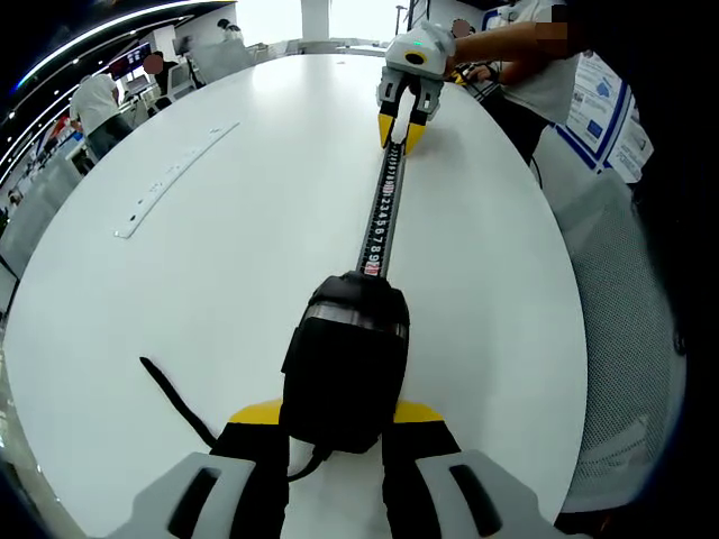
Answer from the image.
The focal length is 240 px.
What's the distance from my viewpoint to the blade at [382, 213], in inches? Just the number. 8.5
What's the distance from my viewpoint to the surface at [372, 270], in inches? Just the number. 7.3
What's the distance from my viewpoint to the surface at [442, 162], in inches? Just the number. 11.3
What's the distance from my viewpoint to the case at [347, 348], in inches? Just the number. 3.1
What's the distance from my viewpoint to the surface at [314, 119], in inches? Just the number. 13.5
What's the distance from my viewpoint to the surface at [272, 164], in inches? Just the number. 10.6
